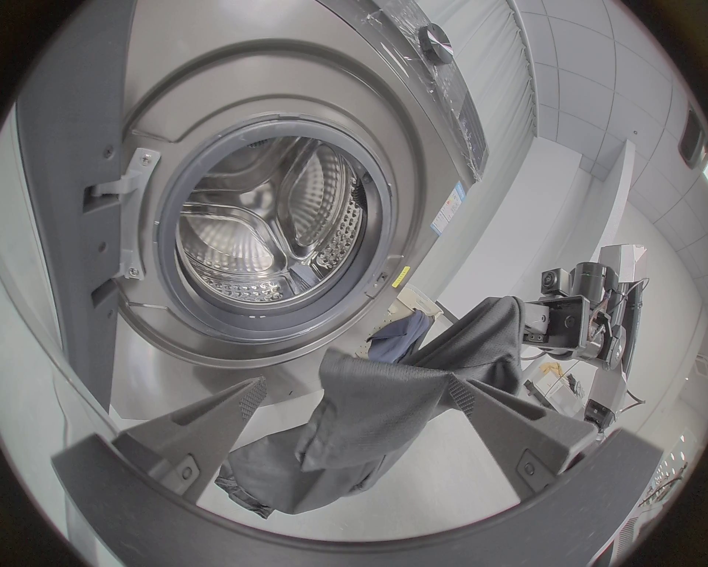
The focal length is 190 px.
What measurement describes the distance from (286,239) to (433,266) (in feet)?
5.161

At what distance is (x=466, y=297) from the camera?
2.194m

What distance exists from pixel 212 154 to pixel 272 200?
33.3cm

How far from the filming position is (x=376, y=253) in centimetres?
32.5

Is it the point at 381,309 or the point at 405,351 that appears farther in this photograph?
the point at 405,351

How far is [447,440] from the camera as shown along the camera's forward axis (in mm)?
637

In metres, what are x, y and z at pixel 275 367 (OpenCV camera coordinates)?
(-0.159, 0.172, 0.354)

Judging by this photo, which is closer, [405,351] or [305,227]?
[305,227]

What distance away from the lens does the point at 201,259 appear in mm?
383

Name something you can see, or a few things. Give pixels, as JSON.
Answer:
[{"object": "cloth", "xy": [384, 399]}]

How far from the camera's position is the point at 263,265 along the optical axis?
1.752 ft

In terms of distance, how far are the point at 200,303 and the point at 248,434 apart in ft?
1.265

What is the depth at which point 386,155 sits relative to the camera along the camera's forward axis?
0.730ft

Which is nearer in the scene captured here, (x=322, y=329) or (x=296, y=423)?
(x=322, y=329)

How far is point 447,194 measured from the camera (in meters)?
0.326

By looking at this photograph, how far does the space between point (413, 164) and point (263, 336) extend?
356 millimetres

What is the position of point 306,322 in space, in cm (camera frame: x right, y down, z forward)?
(-8.5, 7.1, 33.7)

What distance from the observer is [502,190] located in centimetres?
170.6
